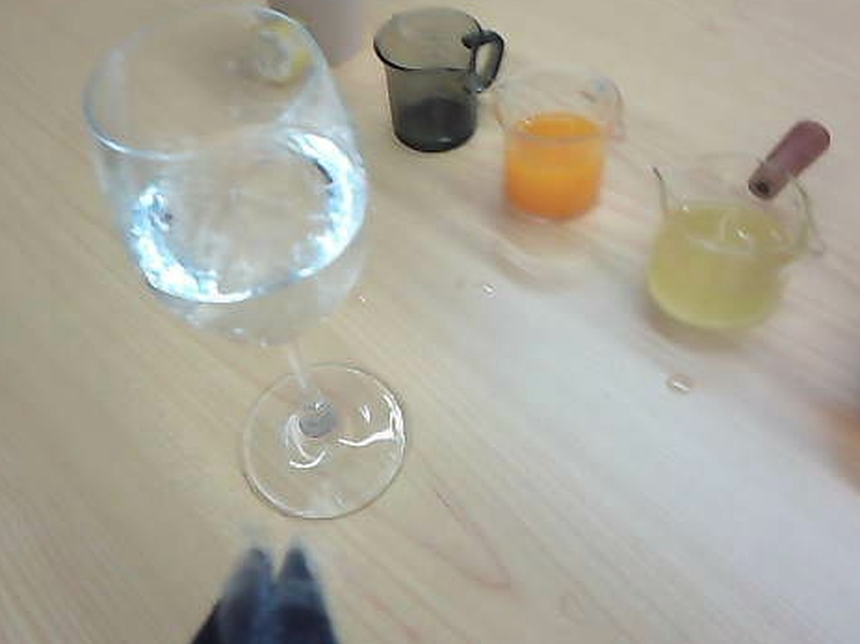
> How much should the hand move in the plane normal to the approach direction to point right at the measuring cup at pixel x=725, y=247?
right 161 mm, down 112 mm
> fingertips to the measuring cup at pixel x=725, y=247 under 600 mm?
yep
